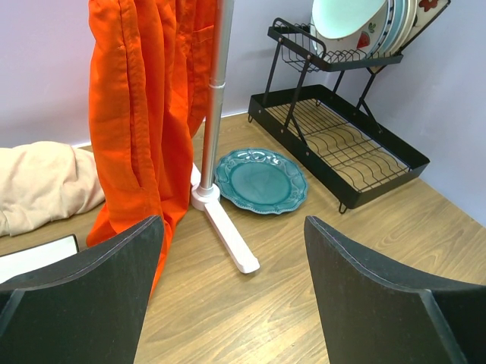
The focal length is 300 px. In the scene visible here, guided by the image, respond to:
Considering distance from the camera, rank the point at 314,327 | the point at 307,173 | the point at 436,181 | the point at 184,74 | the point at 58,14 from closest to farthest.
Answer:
the point at 184,74, the point at 314,327, the point at 58,14, the point at 307,173, the point at 436,181

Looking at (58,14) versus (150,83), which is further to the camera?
(58,14)

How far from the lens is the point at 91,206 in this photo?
53.6cm

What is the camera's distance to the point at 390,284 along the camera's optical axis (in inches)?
2.68

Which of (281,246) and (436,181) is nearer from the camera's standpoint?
(281,246)

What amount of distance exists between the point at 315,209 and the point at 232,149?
0.25 m

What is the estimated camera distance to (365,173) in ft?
2.38

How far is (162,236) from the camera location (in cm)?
15.3

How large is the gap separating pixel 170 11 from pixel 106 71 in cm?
11.4

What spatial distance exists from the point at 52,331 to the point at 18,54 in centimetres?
60.9

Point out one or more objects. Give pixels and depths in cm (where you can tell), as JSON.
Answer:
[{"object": "white clothes rail", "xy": [212, 113], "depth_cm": 44.9}, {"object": "pale mint plate", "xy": [345, 16], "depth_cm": 59.2}, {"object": "teal plate", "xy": [260, 181], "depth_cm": 65.8}, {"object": "black wire dish rack", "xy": [338, 136]}, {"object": "orange garment", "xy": [144, 113], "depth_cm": 26.3}]

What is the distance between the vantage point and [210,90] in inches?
16.62

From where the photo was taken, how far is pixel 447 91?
0.70 meters

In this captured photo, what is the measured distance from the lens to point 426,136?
775mm

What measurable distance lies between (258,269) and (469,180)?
58.5cm

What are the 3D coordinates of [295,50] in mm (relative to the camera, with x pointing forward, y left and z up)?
(626, -107, 285)

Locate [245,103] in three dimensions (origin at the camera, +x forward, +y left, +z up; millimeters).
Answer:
(852, -2, 236)

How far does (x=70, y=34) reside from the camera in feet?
1.69
